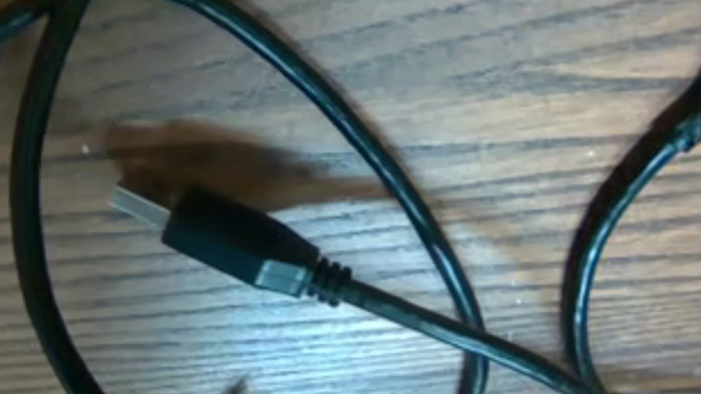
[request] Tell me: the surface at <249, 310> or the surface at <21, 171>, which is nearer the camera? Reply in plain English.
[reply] Comparing how far the surface at <249, 310> and the surface at <21, 171> are from the camera, the nearer is the surface at <21, 171>.
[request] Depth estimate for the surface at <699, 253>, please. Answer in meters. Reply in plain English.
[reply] The surface at <699, 253> has a depth from the camera of 0.174 m.
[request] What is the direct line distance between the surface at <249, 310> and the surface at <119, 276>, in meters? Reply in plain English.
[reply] The 3D distance between the surface at <249, 310> and the surface at <119, 276> comes to 0.030 m.
